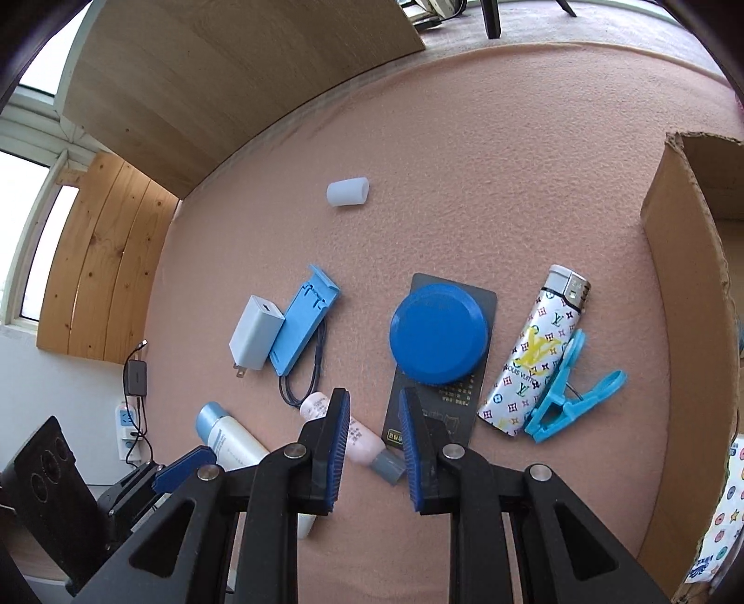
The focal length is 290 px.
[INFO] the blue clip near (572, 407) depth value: 9.6 cm.
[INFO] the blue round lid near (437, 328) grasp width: 4.9 cm.
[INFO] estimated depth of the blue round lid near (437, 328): 13.4 cm.
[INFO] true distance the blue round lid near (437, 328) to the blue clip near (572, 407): 7.4 cm.
